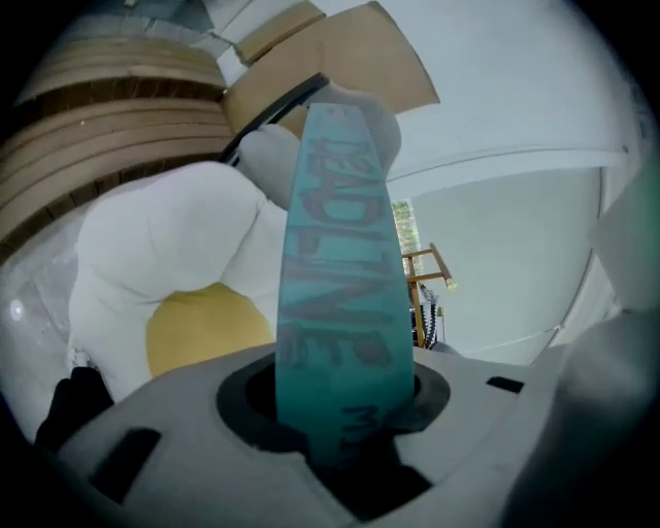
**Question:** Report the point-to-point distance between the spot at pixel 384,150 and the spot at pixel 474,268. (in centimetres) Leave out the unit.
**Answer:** 102.6

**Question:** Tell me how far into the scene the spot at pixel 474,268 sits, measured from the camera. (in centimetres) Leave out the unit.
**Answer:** 89.2

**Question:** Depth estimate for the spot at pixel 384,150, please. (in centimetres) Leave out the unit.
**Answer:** 56.3

